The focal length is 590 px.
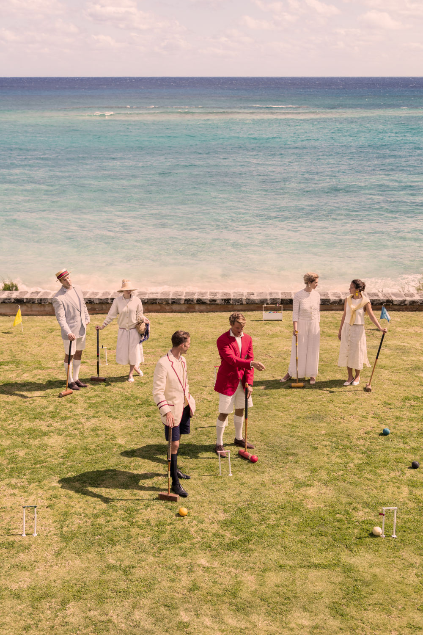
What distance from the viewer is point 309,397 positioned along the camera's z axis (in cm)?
999

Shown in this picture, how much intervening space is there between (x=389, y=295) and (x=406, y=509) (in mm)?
8304

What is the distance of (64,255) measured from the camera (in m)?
22.9

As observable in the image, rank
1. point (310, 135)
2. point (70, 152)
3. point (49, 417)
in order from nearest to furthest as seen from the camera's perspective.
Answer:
1. point (49, 417)
2. point (70, 152)
3. point (310, 135)

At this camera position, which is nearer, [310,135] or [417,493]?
[417,493]

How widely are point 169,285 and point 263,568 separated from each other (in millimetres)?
13800

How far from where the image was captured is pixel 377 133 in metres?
63.2

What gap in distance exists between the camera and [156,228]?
2675cm

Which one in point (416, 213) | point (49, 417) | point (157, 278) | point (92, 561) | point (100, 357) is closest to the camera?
point (92, 561)

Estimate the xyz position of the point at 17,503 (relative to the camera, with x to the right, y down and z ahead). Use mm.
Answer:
(-2298, 2202, 7035)

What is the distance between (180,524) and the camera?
6688 millimetres

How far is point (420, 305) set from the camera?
14.2 meters

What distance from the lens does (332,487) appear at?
734 cm

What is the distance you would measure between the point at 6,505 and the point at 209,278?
13521 mm

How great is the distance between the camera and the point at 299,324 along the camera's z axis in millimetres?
10438

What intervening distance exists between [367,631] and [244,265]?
16.7 meters

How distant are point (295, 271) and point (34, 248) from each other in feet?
34.7

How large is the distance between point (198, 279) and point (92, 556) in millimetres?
14241

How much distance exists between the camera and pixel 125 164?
142 feet

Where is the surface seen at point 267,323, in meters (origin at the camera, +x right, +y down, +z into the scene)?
(1.29, 0.13, 13.49)

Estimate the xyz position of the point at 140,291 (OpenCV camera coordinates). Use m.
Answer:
(-1.75, -0.63, 14.58)

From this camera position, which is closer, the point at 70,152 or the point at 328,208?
the point at 328,208
